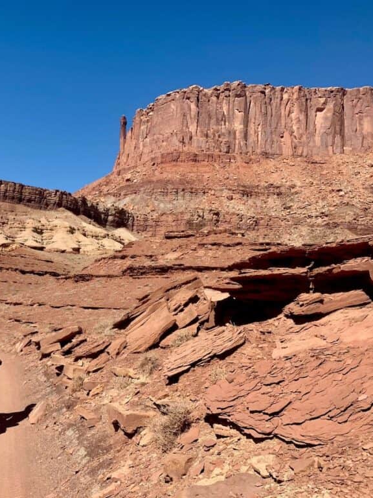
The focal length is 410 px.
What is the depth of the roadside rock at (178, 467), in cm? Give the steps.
Opposite edges: (163, 462), (192, 462)
Real size ~ 30.4 cm
Size in pixels = 192 - 163 = 29 px
Depth = focal length * real size / size in pixels = 410 * 30.4 / 29 = 429.8 cm
